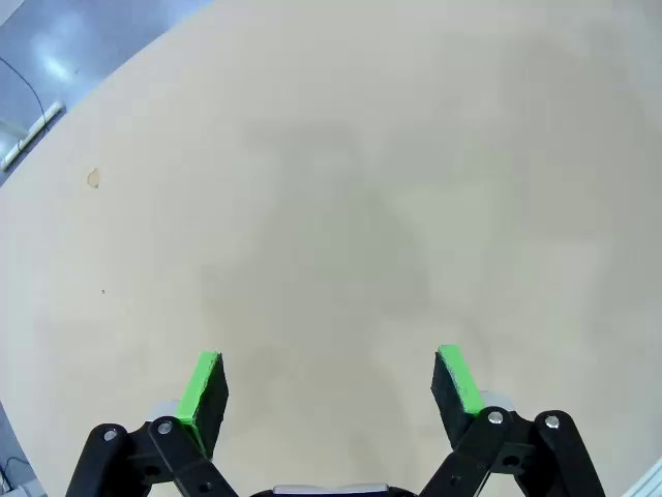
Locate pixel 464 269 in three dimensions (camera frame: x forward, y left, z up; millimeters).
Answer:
(246, -92, -10)

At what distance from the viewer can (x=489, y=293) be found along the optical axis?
24.2 cm

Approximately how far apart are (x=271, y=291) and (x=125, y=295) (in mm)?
125

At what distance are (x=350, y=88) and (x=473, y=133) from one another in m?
0.100

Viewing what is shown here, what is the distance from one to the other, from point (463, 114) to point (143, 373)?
12.58 inches

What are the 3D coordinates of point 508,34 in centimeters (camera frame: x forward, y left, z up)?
(26.2, -15.6, 19.3)

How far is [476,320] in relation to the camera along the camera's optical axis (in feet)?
0.791

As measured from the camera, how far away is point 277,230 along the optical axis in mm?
264

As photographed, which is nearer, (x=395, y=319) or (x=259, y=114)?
(x=395, y=319)

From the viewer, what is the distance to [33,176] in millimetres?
303

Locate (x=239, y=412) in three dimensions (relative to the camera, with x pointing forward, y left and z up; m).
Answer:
(0.252, 0.066, -0.114)

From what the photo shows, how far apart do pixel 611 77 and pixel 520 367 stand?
0.900 ft

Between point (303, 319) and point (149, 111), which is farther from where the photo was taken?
point (149, 111)

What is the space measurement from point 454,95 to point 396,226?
0.376ft

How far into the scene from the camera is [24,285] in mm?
289

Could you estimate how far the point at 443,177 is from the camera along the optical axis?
0.255 m

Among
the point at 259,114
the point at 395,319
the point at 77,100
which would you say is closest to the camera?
the point at 395,319

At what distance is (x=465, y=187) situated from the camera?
0.252 metres

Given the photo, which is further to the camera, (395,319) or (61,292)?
(61,292)

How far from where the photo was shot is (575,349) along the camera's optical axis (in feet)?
0.752

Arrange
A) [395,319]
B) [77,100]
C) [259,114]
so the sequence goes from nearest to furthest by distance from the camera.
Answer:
[395,319] → [259,114] → [77,100]

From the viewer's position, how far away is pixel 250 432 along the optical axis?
24.9 centimetres

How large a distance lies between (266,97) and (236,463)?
283 mm
